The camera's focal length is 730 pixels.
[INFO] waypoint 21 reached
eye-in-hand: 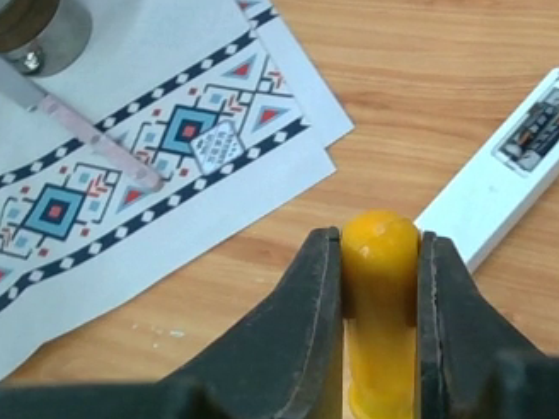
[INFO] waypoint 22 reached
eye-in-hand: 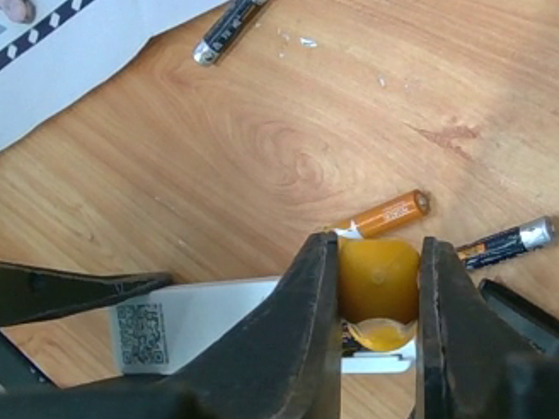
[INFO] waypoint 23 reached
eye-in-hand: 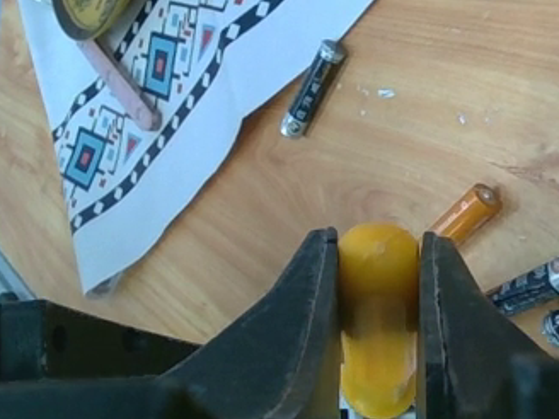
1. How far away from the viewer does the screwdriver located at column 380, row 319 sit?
127 mm
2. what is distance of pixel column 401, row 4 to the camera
252 mm
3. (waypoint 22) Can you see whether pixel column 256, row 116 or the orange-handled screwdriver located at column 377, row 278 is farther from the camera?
pixel column 256, row 116
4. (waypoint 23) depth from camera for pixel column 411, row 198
247 mm
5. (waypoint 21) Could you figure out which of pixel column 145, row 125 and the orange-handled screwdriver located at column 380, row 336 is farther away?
pixel column 145, row 125
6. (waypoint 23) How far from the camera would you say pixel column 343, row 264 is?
128 mm
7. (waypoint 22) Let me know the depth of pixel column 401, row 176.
268 mm
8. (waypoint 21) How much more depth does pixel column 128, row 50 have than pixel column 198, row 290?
85 mm
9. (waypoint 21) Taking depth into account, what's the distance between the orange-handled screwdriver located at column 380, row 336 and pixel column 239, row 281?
268 mm
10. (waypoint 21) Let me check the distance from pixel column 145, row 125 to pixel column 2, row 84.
122 mm
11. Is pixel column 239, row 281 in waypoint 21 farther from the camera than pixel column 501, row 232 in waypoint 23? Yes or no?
yes
